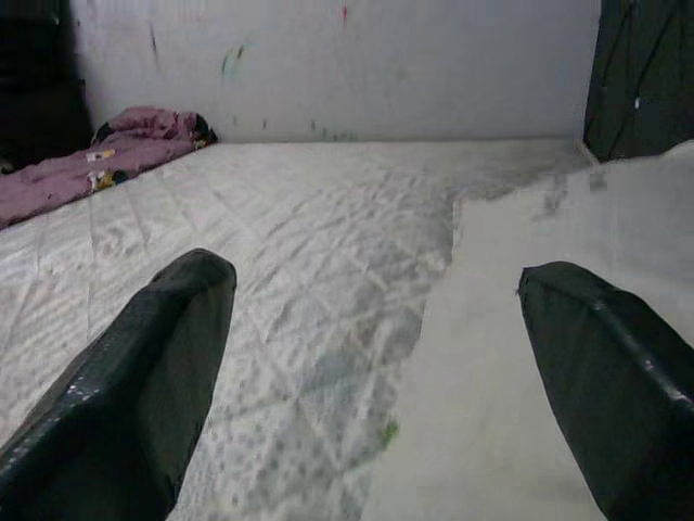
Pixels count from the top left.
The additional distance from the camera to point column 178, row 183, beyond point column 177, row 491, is 1126 millimetres.
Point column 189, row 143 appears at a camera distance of 1535 millimetres.
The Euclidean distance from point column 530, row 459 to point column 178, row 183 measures 1164 millimetres.
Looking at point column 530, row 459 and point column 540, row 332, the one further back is point column 530, row 459.
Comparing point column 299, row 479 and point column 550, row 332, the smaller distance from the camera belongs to point column 550, row 332.
